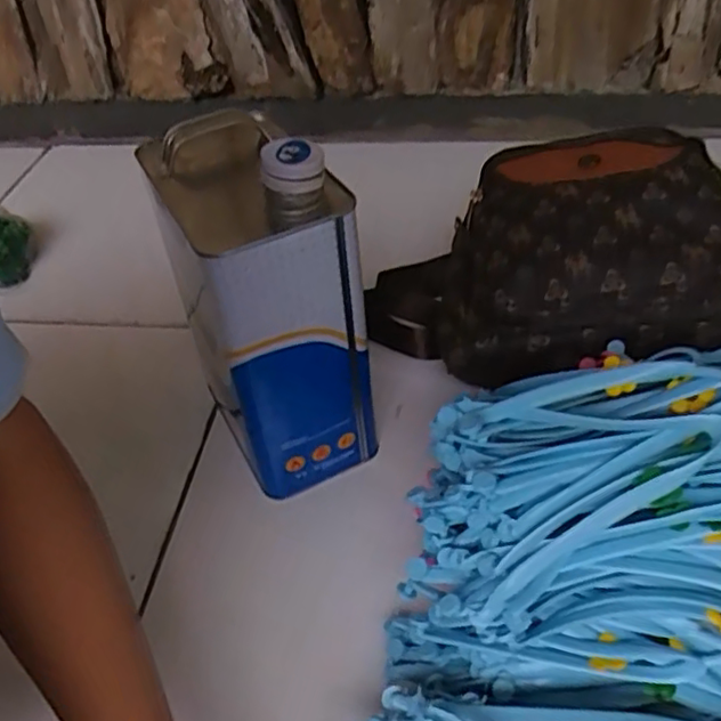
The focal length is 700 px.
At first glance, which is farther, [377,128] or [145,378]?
[377,128]

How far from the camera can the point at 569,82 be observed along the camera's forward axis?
2.857 ft

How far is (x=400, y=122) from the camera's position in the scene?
3.050ft

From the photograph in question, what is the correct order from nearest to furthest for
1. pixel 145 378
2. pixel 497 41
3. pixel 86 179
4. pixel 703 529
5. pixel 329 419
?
1. pixel 703 529
2. pixel 329 419
3. pixel 145 378
4. pixel 497 41
5. pixel 86 179

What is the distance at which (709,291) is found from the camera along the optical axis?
1.674ft

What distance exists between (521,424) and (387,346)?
24.3 cm

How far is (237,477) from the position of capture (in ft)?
1.947

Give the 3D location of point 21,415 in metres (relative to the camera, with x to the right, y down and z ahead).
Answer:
(-0.154, 0.025, 0.317)

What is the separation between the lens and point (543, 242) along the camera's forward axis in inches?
21.21

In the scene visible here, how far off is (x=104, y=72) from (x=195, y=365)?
18.92 inches

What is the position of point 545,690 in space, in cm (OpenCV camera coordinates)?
(10.8, 19.3, 40.8)

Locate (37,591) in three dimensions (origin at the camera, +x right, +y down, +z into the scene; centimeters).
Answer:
(-14.2, 10.1, 30.5)

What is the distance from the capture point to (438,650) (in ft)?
1.445

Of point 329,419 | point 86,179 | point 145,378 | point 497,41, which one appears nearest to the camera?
point 329,419

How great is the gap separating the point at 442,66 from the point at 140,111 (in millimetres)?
417

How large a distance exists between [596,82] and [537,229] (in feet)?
1.466

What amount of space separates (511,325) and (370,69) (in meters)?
0.506

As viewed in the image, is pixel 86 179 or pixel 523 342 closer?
pixel 523 342

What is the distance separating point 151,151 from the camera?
0.479m

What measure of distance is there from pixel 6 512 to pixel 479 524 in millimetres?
249

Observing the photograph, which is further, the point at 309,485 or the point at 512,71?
the point at 512,71

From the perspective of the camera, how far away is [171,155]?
473 millimetres

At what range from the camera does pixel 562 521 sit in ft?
1.274
